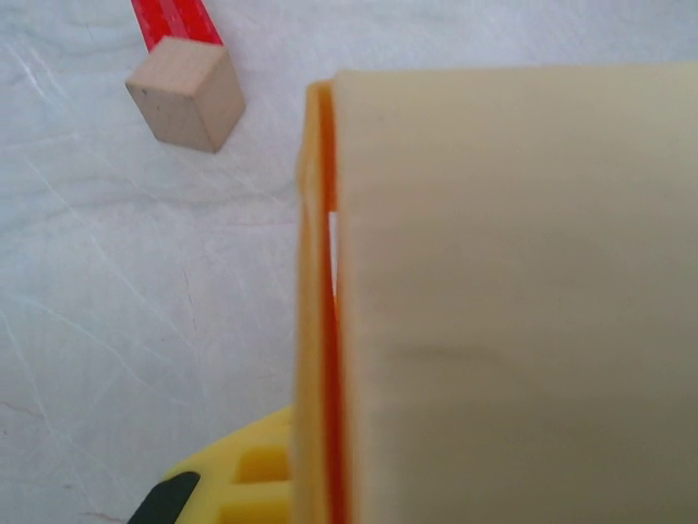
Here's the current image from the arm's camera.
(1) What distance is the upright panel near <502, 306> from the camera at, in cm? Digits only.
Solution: 13.3
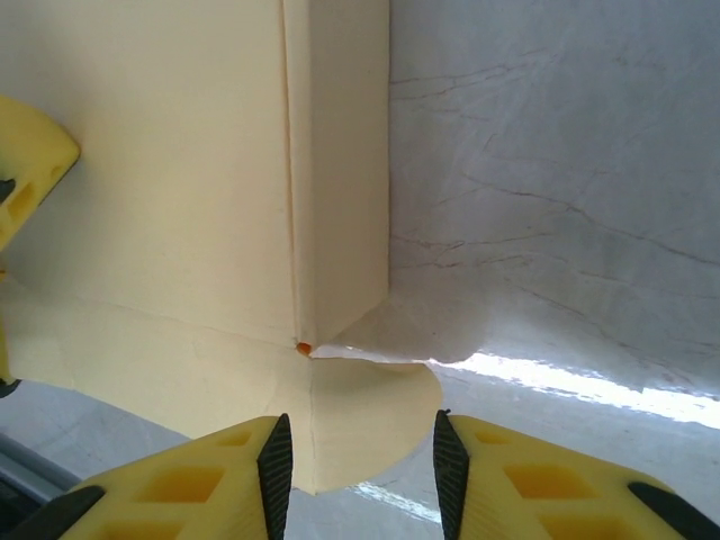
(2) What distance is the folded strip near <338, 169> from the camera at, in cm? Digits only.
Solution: 10.4
